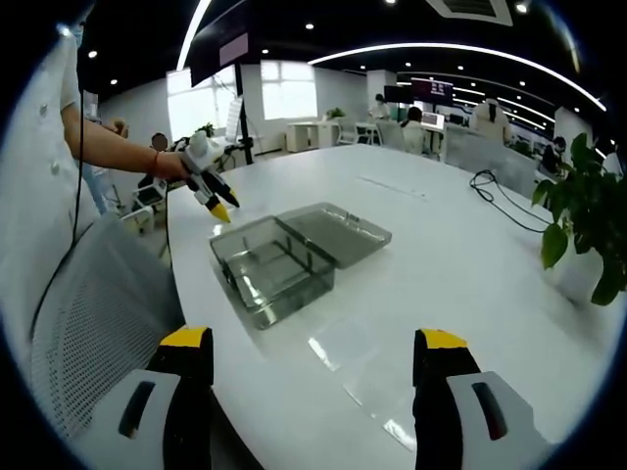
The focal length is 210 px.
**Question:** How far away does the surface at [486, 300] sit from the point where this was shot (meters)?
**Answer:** roughly 0.213m

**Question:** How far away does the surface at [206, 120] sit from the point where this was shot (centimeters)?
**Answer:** roughly 362.6cm

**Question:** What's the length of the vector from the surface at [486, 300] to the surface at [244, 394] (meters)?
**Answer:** roughly 0.326m

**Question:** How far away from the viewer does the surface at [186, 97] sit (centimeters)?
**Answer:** roughly 311.7cm

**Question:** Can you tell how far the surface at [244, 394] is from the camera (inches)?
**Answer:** roughly 5.9in

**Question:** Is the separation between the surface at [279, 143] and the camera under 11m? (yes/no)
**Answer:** yes

